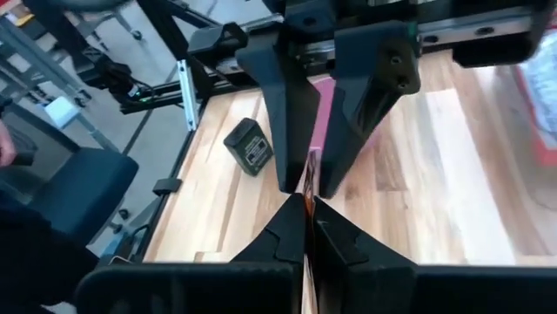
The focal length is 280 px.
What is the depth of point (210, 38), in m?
0.17
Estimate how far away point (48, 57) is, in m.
2.67
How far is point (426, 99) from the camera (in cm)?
45.5
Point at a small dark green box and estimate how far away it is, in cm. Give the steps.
Pixel: (246, 143)
Edges: (235, 157), (264, 136)
Apparent size = √((264 − 235)² + (157 − 136)²) = 36 px
Actual size ≈ 5.9 cm
Distance from the camera = focal length × actual size ÷ apparent size = 280 × 5.9 ÷ 36 = 45.9 cm
